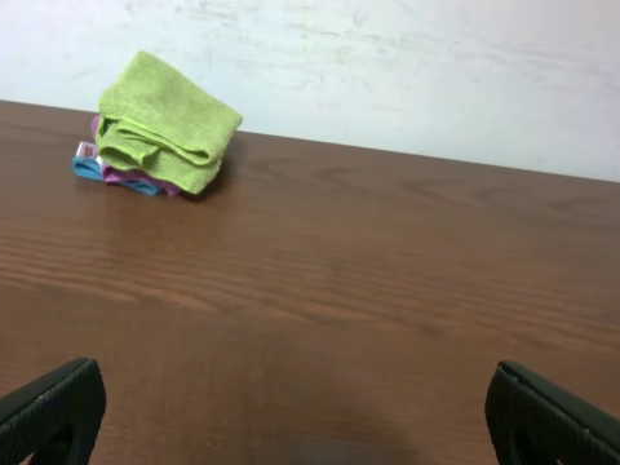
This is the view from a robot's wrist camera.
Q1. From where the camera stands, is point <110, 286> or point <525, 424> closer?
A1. point <525, 424>

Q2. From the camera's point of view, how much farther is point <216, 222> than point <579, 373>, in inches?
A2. 3.6 inches

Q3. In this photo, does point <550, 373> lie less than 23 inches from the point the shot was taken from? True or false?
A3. true

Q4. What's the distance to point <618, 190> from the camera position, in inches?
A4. 24.9 inches

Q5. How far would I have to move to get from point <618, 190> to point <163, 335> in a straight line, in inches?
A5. 26.2 inches

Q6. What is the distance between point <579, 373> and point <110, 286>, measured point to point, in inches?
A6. 14.6 inches

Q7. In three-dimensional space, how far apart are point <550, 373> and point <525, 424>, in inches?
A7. 11.3 inches

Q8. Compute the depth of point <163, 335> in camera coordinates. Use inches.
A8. 11.7 inches

